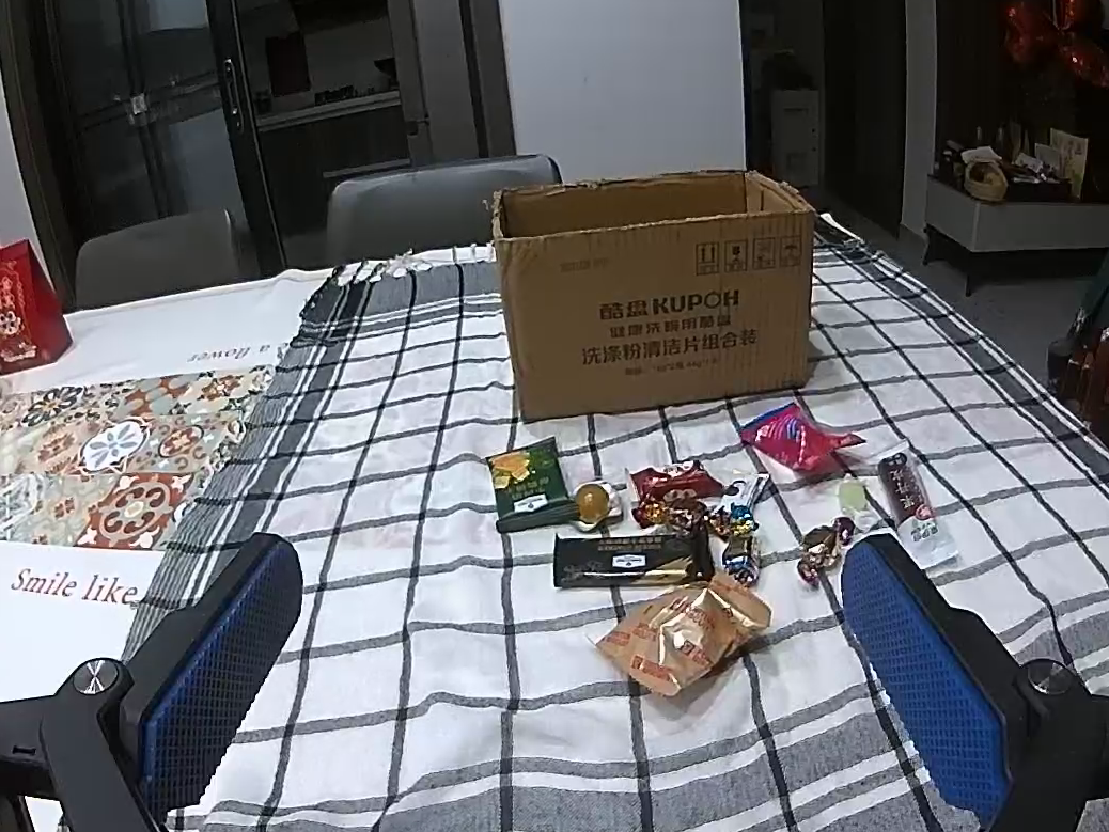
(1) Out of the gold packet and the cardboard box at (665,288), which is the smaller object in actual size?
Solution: The gold packet.
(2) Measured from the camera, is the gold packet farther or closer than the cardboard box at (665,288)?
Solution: Closer.
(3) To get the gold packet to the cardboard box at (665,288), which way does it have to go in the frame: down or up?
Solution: Up.
